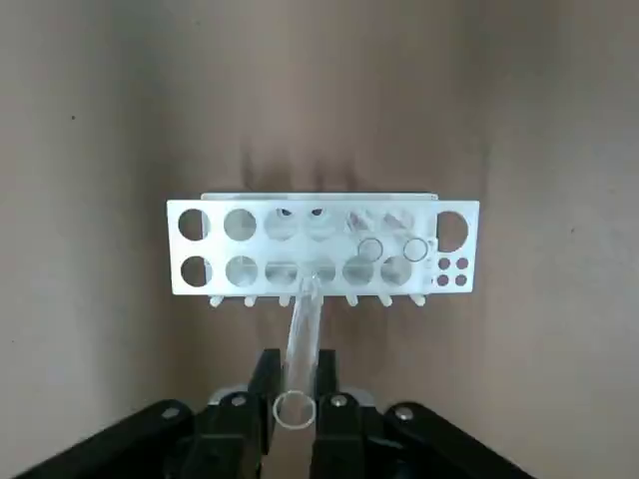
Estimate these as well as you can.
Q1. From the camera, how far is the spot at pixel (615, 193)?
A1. 37 cm

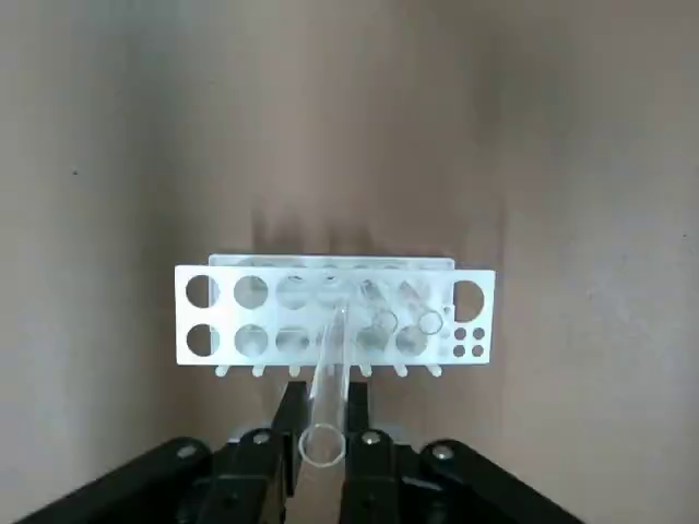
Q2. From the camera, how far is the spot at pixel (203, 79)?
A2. 36 cm

